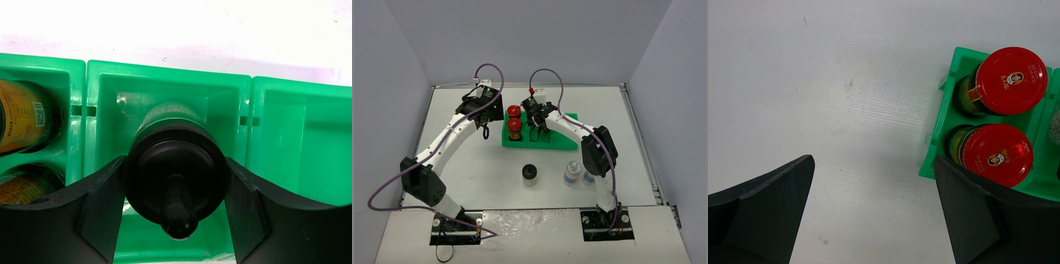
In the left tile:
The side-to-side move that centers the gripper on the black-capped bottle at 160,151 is 0.7 centimeters to the left.
